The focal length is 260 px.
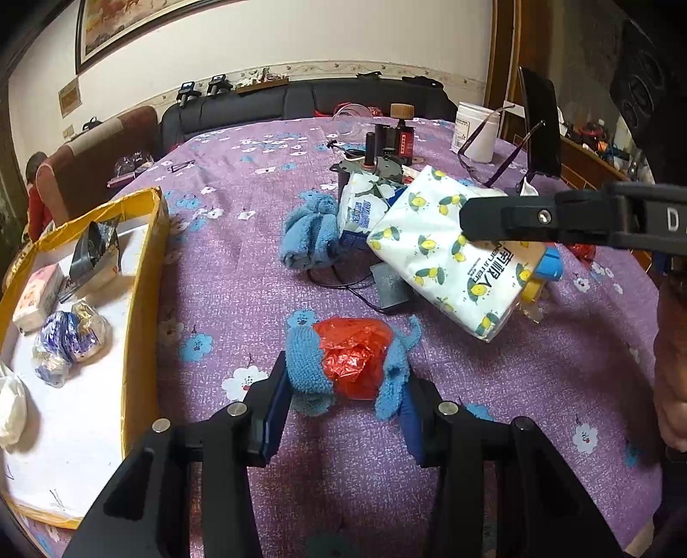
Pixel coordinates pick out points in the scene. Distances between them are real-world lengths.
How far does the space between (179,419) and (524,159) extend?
68.8 centimetres

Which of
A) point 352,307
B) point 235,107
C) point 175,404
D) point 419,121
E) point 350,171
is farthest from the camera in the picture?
point 235,107

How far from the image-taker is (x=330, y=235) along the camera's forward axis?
15.7cm

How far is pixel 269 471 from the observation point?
9.9cm

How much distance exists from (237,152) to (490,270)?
47.5cm

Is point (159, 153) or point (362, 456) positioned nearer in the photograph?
point (362, 456)

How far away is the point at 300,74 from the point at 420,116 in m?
0.791

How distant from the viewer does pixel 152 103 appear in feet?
3.716

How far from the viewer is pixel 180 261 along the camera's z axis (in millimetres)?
201

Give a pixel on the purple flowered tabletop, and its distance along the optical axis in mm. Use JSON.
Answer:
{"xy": [241, 274], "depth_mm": 190}

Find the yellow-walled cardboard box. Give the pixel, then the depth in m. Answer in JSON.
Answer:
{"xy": [143, 274], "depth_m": 0.138}

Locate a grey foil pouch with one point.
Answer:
(92, 253)

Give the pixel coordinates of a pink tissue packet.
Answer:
[36, 295]

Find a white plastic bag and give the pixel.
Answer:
(10, 407)

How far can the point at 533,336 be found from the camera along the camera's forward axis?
152 millimetres

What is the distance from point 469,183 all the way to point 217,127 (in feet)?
4.820

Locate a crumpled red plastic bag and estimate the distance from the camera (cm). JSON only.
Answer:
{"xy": [350, 360], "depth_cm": 9.3}

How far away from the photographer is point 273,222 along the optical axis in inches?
9.53

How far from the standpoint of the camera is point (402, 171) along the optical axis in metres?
0.215

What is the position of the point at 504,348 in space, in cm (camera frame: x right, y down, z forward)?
(10.6, 3.9, 14.6)

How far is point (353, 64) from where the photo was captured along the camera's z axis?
120.9 centimetres

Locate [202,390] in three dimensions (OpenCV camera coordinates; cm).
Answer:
(-7.9, 5.7, 12.6)
